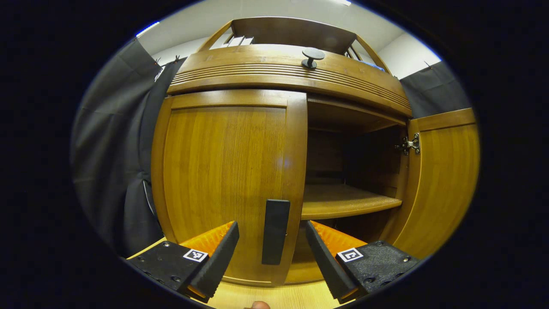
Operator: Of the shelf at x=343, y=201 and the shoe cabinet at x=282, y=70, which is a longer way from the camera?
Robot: the shelf
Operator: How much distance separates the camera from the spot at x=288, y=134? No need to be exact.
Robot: 20 cm
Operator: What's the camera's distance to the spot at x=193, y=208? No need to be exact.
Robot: 19 cm
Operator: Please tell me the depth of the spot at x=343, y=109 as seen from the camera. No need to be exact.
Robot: 23 cm
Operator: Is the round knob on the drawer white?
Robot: No, it's black.
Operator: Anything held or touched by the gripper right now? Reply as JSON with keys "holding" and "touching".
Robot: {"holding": null, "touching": null}
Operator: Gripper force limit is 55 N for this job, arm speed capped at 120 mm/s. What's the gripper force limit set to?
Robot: The gripper force limit is 55 N.
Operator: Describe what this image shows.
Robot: A wrist-view fisheye shot of a wooden cabinet with one door closed and the right one open, with two orange-and-black gripper fingers in the foreground.
